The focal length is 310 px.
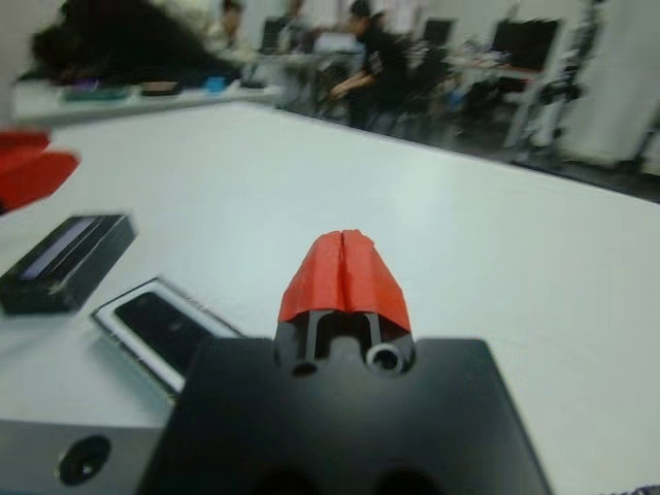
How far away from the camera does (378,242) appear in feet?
1.033

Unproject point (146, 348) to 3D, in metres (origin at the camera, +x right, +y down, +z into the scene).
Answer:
(-0.110, 0.046, 0.174)

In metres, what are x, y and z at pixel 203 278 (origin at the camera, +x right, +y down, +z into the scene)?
(-0.115, 0.010, 0.259)

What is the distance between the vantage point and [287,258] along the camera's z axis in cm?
28.7

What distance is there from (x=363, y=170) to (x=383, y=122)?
273.6 centimetres

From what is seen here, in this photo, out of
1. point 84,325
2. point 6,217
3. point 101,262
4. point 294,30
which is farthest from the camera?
point 294,30

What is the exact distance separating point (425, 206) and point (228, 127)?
52.0 cm

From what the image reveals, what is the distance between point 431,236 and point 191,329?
247mm

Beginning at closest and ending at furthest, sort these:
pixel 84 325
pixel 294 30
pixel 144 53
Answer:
pixel 84 325
pixel 144 53
pixel 294 30

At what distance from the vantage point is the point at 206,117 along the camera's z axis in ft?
2.486

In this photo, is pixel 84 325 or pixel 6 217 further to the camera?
pixel 6 217

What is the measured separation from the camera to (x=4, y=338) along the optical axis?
19.9 centimetres

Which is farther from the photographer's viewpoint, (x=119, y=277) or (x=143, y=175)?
(x=143, y=175)

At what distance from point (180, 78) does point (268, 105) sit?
11.92 inches

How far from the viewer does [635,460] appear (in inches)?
5.90

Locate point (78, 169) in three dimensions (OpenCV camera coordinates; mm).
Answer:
(-384, -143, 447)

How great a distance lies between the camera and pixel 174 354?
0.172 metres

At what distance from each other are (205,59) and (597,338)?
1404 millimetres

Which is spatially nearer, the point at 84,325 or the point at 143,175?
the point at 84,325

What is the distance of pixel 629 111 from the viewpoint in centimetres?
230.0

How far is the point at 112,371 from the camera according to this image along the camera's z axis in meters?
0.184

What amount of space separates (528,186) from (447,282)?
310 mm

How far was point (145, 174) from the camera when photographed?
440 mm
